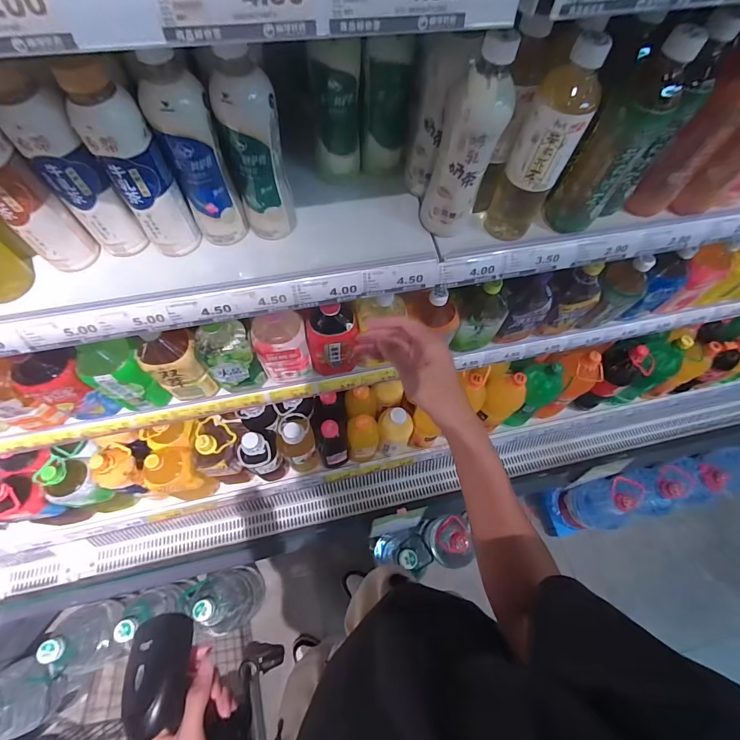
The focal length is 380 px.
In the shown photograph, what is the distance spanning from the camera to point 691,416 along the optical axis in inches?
49.57

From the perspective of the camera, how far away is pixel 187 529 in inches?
42.91

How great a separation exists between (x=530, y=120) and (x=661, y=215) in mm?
296

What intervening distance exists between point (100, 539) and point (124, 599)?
28.0 cm

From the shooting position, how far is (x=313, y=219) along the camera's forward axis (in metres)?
0.520

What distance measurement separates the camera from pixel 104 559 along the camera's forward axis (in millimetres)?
1052

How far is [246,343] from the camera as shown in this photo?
0.628 m

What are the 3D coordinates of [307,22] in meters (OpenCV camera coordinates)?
(-0.039, -0.216, 0.236)

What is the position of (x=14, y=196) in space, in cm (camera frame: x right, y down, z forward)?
(-35.3, -17.3, 37.7)

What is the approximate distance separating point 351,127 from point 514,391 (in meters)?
0.656

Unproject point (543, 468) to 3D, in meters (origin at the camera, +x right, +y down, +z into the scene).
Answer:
(0.540, 0.305, 1.178)

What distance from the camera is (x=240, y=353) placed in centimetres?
62.6

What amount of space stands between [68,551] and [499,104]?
4.622 feet

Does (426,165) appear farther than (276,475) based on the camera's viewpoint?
No

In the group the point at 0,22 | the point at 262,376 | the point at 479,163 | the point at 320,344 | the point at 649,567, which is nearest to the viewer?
the point at 0,22

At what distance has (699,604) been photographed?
1.423 meters

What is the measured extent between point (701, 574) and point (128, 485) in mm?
1906

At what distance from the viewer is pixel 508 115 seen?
0.377m

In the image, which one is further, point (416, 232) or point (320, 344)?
point (320, 344)

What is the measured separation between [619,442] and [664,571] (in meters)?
0.615

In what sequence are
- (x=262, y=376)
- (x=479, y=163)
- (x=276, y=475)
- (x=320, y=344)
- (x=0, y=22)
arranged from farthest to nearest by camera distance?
(x=276, y=475) > (x=262, y=376) > (x=320, y=344) > (x=479, y=163) > (x=0, y=22)

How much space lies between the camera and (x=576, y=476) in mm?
1165
